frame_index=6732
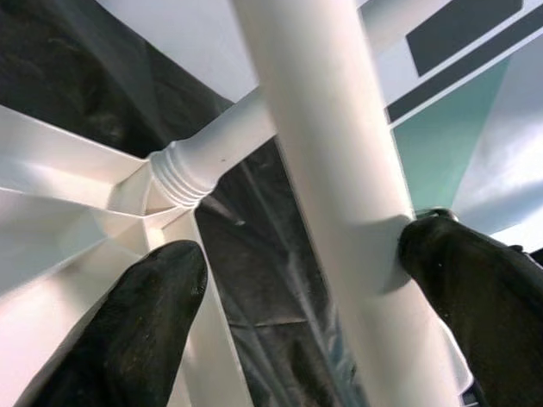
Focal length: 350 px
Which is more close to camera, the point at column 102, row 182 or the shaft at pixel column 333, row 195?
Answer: Looks like the shaft at pixel column 333, row 195.
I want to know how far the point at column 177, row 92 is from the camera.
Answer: Depth: 46.6 cm.
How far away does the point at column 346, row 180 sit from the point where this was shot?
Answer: I'd say 9.3 cm.
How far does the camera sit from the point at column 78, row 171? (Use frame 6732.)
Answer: Somewhere near 24.0 cm.
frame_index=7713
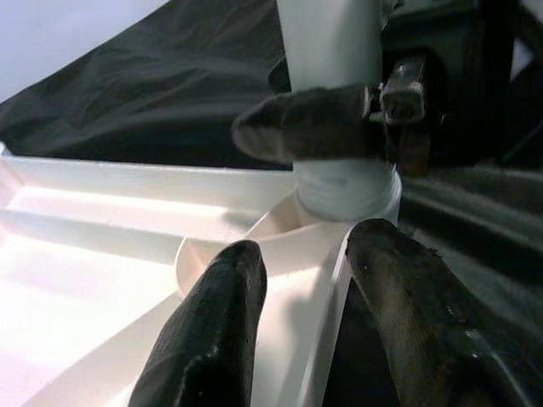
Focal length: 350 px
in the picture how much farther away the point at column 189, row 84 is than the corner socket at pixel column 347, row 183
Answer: 22.2 cm, approximately.
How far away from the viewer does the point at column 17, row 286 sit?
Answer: I'd estimate 22.5 cm.
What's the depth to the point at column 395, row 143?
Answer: Around 10.5 cm.
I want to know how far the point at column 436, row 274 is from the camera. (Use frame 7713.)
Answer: The point at column 436, row 274 sits about 6.8 cm away.
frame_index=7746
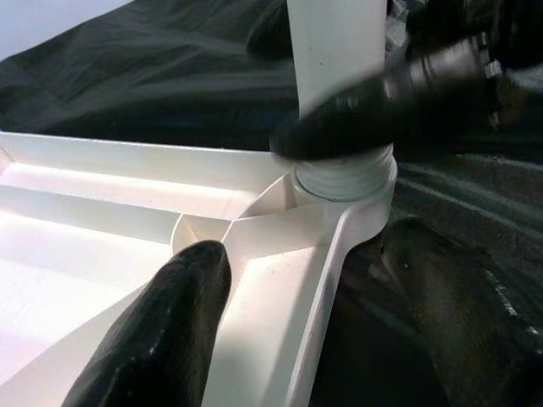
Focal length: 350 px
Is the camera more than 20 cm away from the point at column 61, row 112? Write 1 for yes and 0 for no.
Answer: 1
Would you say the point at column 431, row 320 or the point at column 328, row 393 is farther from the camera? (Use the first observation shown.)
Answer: The point at column 328, row 393 is the farther one.
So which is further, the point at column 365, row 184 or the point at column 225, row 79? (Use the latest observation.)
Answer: The point at column 225, row 79, by depth.
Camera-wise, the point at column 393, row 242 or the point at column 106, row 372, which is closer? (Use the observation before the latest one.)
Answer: The point at column 393, row 242 is closer to the camera.
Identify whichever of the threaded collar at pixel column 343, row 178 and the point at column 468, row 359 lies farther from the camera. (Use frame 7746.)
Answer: It would be the threaded collar at pixel column 343, row 178.
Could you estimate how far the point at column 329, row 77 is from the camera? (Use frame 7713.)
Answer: The depth is 11.8 cm.
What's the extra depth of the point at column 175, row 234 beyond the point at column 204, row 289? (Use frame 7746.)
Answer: Estimated 10.1 cm.
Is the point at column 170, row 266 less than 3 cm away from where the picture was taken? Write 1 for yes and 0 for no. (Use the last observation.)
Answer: 0
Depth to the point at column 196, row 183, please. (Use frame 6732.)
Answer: Approximately 27.6 cm.
